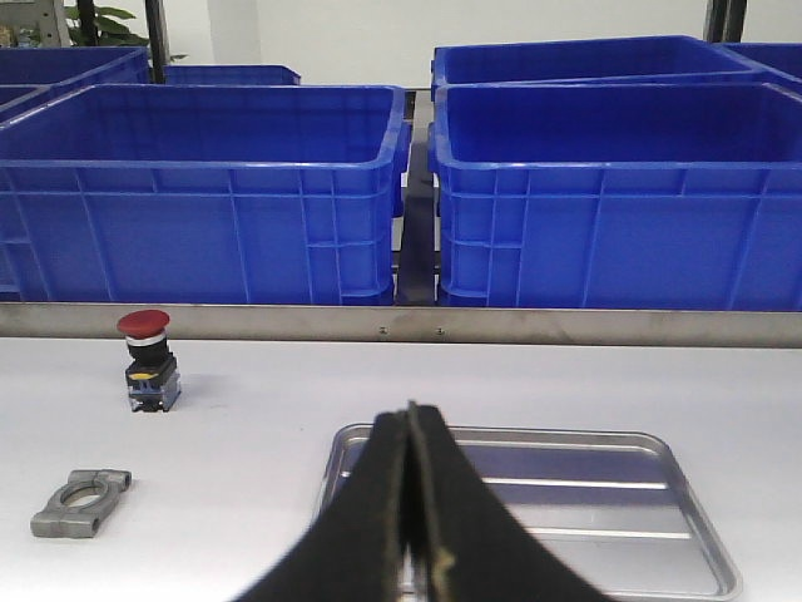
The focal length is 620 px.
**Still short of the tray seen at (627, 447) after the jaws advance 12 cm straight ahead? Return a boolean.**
True

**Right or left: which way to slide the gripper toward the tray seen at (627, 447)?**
Right

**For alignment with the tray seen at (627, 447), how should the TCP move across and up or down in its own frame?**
Right by 15.9 cm; down by 19.1 cm

